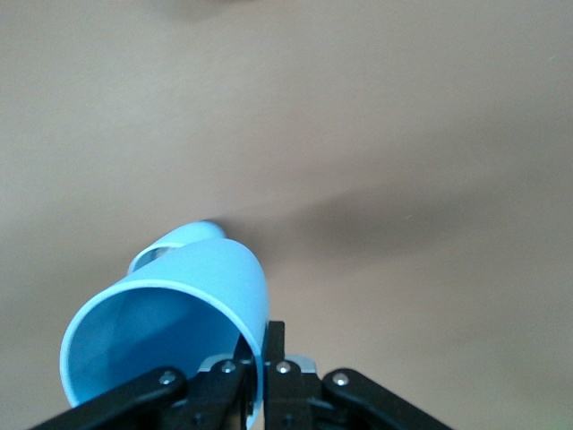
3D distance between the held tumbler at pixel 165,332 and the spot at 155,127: 24.2cm
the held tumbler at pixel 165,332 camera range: 19.9cm
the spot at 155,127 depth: 36.5cm
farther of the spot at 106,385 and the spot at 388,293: the spot at 388,293
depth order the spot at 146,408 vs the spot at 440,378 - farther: the spot at 440,378
